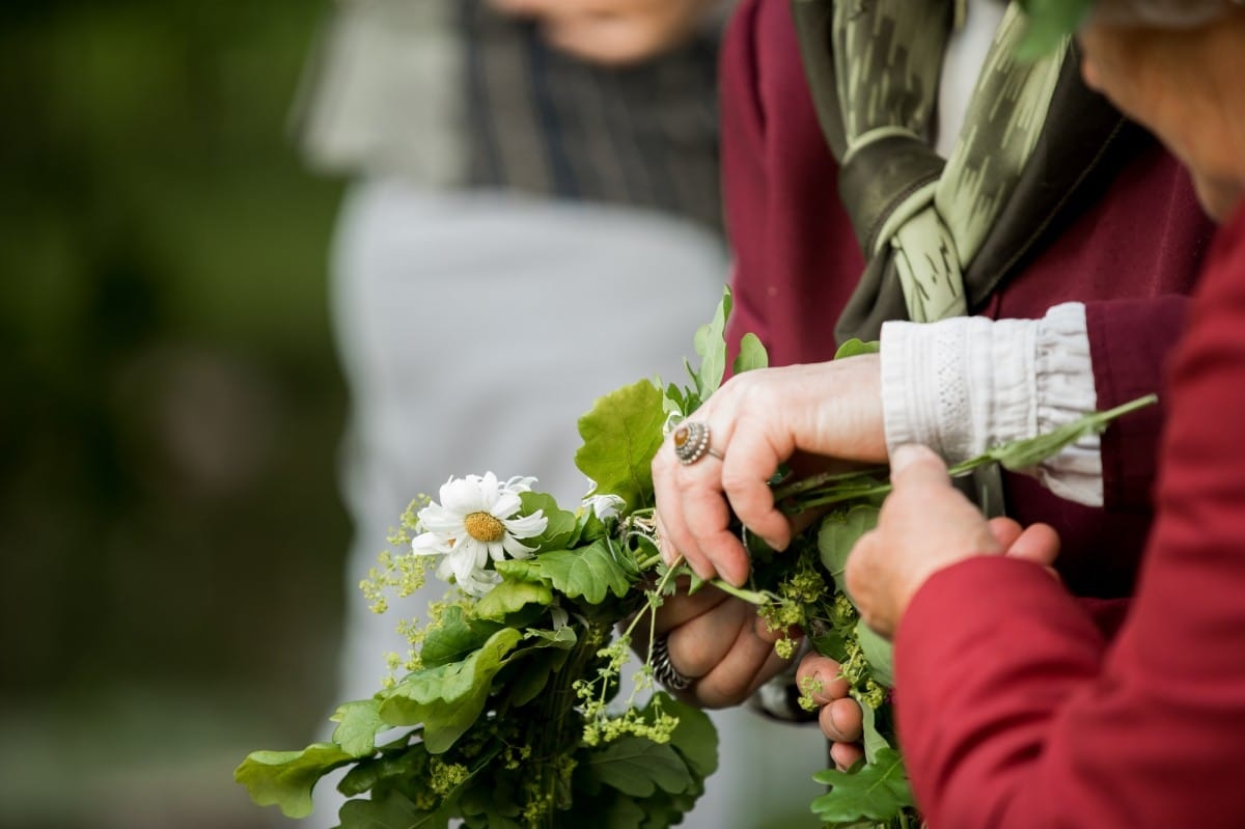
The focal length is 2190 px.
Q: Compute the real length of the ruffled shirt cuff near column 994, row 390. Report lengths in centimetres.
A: 9.6 cm
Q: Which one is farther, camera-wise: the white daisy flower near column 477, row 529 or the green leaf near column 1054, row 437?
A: The white daisy flower
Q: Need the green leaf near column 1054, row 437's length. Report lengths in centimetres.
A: 9.1 cm
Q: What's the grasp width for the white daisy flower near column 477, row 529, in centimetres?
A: 6.4 cm
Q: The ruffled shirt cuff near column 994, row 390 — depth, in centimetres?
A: 97.2 cm
